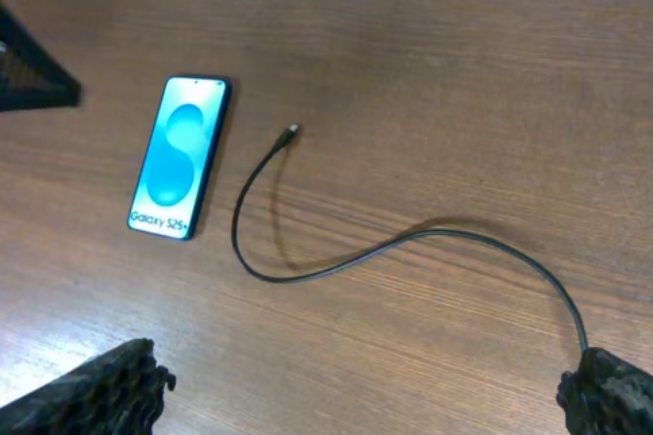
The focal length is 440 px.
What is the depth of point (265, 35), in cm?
43.3
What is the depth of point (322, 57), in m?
0.410
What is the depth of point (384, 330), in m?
0.343
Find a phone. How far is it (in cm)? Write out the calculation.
Location: (191, 112)
Edges: (158, 234), (200, 76)
Apparent span = √((200 - 158)² + (234 - 76)²) = 163 px
True span ≈ 16.0 cm
Distance from the camera = focal length × true span / apparent span = 440 × 16.0 / 163 = 43.2 cm
